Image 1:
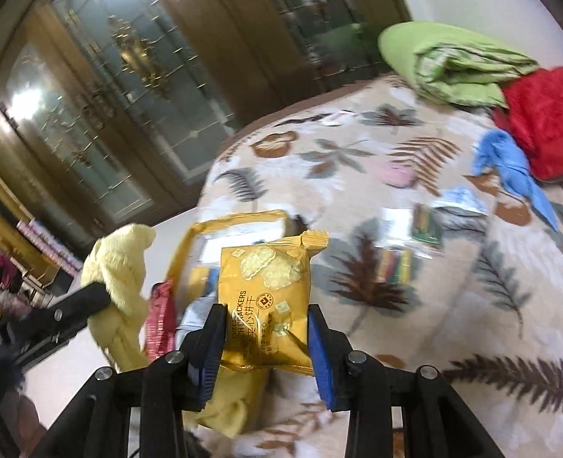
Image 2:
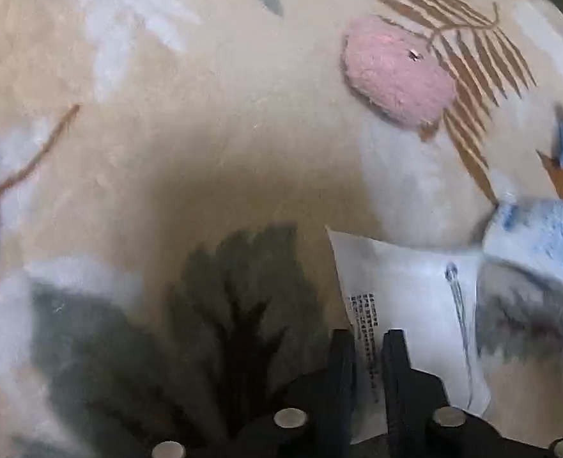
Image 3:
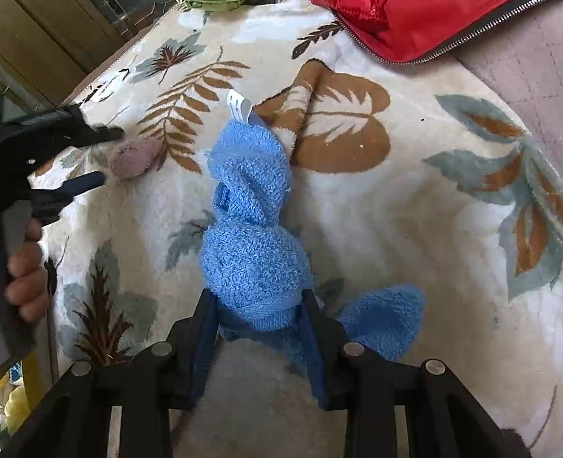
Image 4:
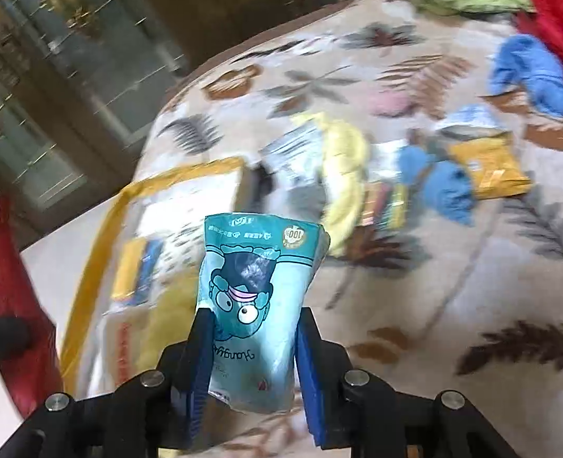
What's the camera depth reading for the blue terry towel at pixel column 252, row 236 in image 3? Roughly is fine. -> 11 cm
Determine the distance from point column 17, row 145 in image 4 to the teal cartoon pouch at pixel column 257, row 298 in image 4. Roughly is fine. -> 177 cm
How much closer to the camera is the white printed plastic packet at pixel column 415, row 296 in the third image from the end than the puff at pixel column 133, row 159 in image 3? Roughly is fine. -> 9 cm
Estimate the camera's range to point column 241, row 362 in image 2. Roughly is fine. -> 11 cm
